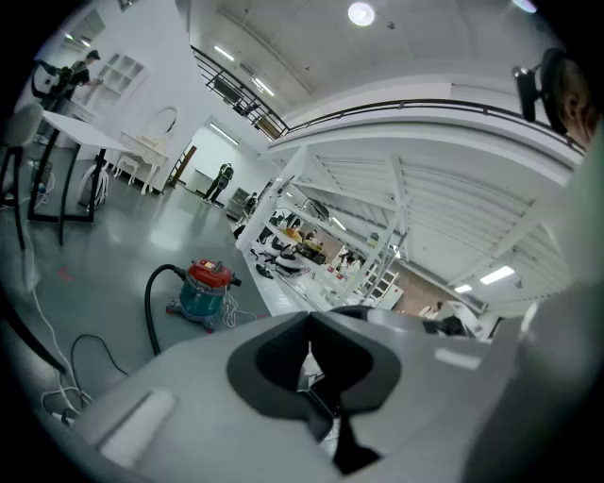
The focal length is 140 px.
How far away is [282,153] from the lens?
3.539m

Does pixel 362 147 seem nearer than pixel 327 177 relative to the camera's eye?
Yes

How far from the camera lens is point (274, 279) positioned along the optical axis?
2.599 meters

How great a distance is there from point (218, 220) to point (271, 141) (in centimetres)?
299.7

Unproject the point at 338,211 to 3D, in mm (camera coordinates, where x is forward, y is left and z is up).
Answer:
(2267, -523, 487)

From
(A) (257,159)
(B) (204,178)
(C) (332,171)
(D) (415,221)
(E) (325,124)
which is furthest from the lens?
(A) (257,159)

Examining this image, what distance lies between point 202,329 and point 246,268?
132.8 cm

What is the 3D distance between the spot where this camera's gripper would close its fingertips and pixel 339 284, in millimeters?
1263

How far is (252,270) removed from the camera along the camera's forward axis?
2.369 m

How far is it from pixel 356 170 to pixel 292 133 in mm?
1942

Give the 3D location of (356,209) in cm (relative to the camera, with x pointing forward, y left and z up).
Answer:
(182.2, -66.7, 42.4)

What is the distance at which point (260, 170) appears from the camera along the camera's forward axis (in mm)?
5209

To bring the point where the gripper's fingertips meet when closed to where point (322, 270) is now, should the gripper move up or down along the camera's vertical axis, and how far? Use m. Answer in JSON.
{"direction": "down", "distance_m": 0.235}

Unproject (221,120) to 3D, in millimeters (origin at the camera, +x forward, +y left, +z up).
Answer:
(3174, 2606, 3725)

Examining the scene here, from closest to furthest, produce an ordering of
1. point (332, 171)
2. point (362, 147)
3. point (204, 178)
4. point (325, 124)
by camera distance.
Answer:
point (362, 147)
point (325, 124)
point (332, 171)
point (204, 178)

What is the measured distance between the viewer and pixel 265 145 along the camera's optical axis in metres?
4.214

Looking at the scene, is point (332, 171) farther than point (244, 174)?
No

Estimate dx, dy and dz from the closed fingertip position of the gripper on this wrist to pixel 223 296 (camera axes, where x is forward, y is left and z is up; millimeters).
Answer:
(778, 597, -340)

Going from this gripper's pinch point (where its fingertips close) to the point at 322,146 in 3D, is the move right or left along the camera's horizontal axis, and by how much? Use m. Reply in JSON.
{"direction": "right", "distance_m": 0.278}

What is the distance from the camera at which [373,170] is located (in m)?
2.354

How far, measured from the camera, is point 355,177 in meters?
2.990

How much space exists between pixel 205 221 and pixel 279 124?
14.028 ft

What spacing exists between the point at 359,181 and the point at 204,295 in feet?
11.183

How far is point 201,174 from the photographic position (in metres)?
3.854

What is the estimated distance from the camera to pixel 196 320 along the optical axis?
778 mm

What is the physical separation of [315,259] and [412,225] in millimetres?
3098

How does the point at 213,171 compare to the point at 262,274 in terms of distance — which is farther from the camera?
the point at 213,171
